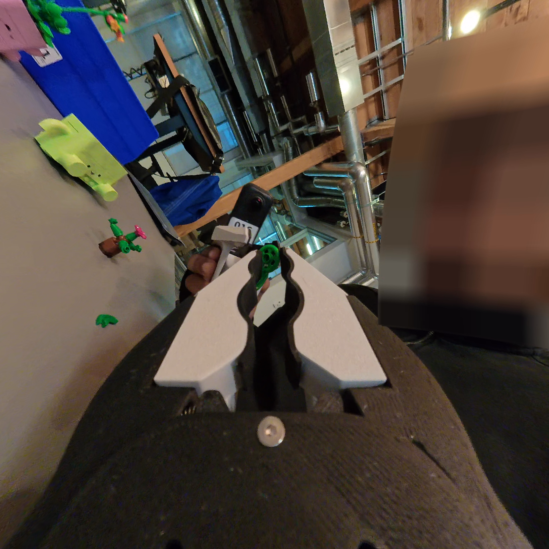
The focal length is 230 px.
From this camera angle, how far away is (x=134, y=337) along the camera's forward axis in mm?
181

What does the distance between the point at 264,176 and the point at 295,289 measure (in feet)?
10.06

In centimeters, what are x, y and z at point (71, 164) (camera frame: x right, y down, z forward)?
(-18.3, -9.9, 20.8)

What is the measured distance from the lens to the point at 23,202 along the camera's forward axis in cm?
14.9

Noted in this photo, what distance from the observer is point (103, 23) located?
4.55m

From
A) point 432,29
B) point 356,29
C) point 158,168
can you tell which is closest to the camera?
point 158,168

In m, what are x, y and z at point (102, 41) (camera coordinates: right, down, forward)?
(-0.222, -0.302, 0.298)

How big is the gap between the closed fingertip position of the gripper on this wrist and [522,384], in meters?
0.28

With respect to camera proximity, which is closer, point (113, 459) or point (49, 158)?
point (113, 459)

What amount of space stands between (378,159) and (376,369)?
12.922 ft

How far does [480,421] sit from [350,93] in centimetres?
301.0

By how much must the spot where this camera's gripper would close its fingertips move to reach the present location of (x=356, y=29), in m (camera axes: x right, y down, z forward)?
(0.936, -2.764, 2.461)

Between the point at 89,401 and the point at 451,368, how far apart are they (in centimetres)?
31.5

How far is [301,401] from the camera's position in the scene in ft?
0.84

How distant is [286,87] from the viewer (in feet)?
12.79

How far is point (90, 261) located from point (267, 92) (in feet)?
16.00

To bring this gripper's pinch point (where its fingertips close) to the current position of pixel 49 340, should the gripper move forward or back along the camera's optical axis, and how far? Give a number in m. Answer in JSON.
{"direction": "back", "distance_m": 0.041}

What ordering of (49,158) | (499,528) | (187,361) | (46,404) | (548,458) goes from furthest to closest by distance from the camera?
1. (49,158)
2. (548,458)
3. (46,404)
4. (187,361)
5. (499,528)

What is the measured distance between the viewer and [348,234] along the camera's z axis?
3.57 metres

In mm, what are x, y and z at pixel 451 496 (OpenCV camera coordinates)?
(32, 40, 41)

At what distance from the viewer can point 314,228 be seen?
4.28 meters

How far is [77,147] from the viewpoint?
0.702ft

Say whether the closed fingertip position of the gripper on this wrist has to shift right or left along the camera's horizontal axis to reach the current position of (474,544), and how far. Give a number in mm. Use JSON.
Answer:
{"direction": "right", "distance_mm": 32}

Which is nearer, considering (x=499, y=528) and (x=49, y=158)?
(x=499, y=528)

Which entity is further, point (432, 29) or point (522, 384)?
point (432, 29)

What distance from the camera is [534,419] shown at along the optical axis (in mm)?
197

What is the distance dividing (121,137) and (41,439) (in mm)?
413
